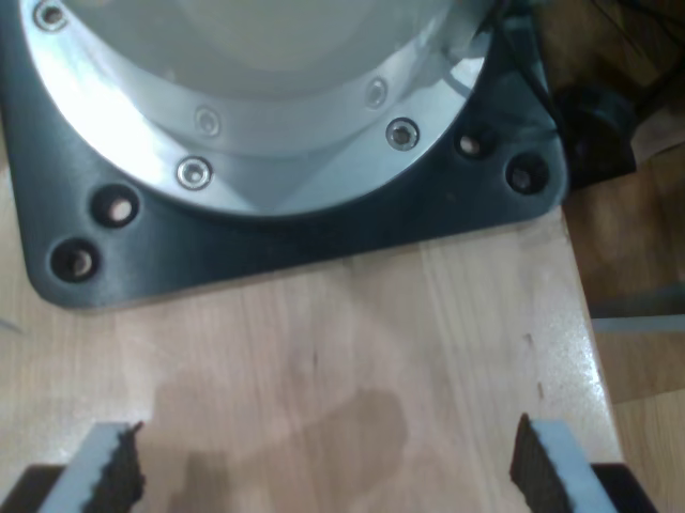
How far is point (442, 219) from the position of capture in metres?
0.180

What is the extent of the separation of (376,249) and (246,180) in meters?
0.045

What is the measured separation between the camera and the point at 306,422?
6.93 inches

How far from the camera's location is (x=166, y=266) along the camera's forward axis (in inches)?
6.78

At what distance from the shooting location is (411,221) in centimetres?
17.9

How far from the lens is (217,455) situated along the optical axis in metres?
0.173

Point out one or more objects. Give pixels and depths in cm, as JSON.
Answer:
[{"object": "dark base plate", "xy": [322, 229], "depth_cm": 16.2}]

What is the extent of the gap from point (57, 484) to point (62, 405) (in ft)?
0.232

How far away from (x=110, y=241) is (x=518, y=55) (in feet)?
0.402

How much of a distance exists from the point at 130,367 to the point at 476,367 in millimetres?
94

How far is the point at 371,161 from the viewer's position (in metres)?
0.155

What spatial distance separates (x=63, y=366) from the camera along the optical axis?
0.172 metres

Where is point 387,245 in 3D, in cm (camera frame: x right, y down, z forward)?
(1.2, -0.4, 17.9)

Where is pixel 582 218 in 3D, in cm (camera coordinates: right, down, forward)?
(34.7, -6.2, 95.5)

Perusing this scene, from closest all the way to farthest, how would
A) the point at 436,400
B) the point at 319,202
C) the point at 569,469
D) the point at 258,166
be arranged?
the point at 569,469, the point at 258,166, the point at 319,202, the point at 436,400

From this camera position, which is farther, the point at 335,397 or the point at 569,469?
the point at 335,397

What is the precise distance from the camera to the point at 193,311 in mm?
176
